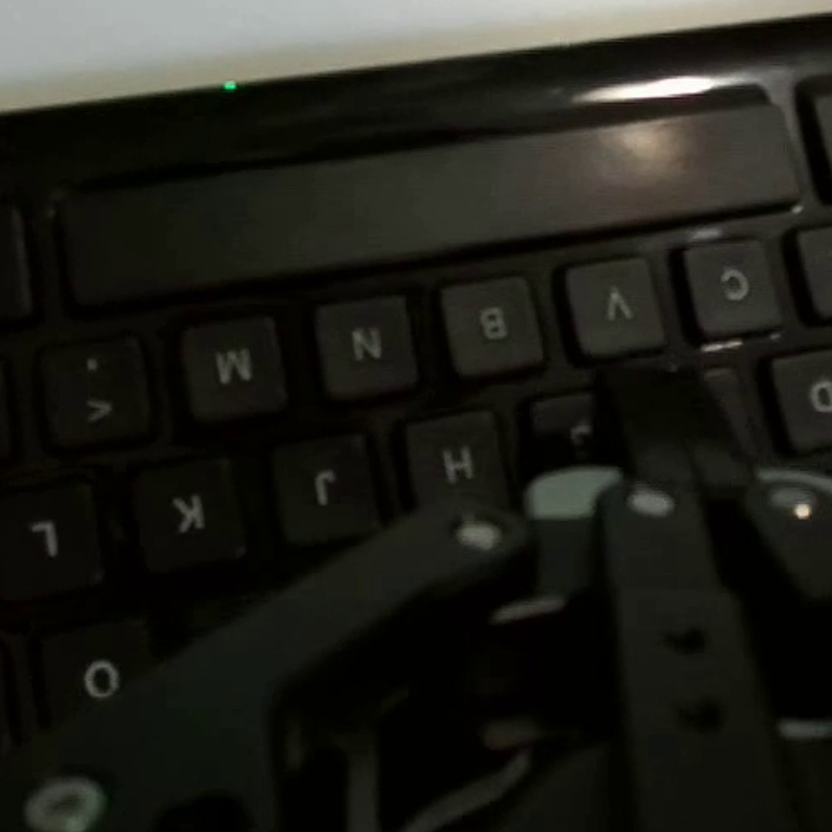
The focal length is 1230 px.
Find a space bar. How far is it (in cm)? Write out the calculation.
Position in the image: (165, 239)
Opposite edges: (66, 252), (790, 154)
Apparent span = √((790 - 66)² + (252 - 154)²) = 731 px
Physical span ≈ 11.2 cm
Distance from the camera = focal length · physical span / apparent span = 1230 · 11.2 / 731 = 18.8 cm
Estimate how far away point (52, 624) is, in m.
0.169
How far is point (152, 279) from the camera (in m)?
0.178
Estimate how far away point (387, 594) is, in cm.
11.0
